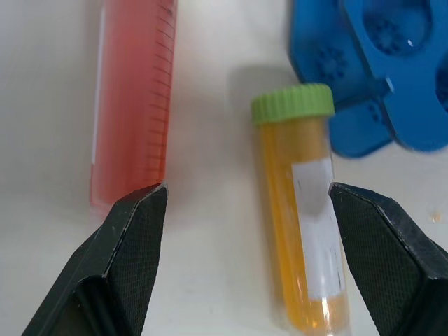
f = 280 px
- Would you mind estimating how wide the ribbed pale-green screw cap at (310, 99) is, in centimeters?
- I'd put it at 1.2 cm.
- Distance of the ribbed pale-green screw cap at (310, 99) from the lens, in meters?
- The camera is 0.112 m from the ribbed pale-green screw cap at (310, 99).
